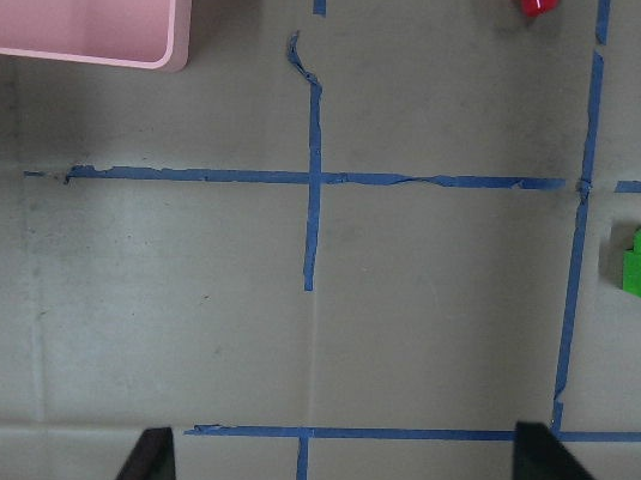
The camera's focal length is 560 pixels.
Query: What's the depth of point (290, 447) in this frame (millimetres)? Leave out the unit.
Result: 531
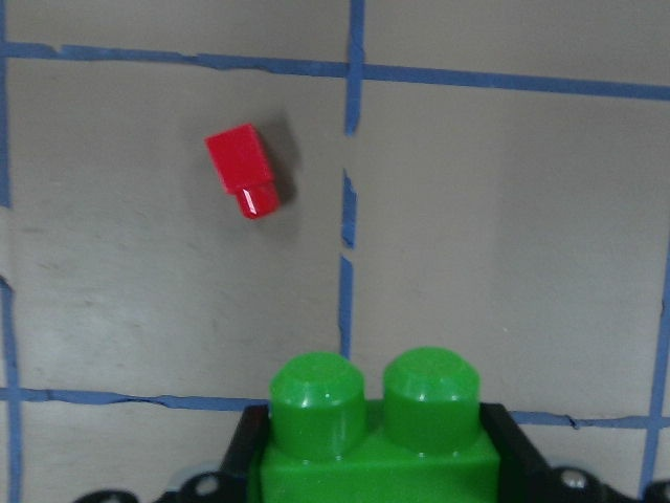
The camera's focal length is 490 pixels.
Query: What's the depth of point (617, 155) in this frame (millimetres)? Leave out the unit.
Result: 342
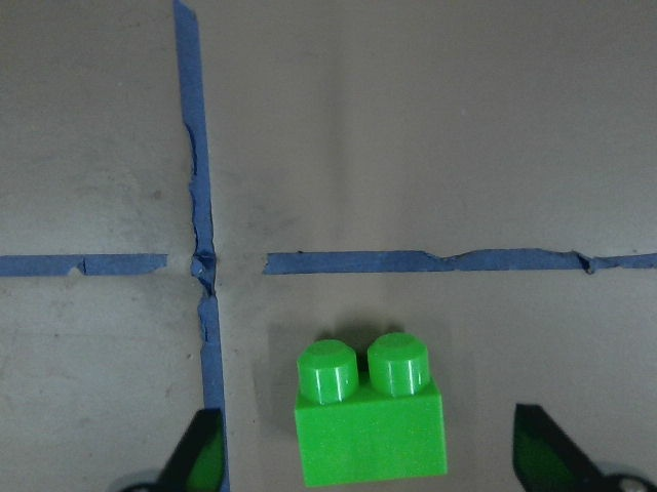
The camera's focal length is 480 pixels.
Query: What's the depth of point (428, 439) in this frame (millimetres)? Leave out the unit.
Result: 204
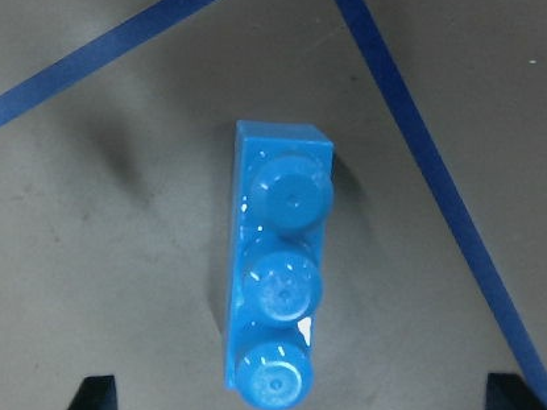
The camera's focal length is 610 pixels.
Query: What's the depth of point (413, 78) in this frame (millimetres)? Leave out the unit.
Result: 215
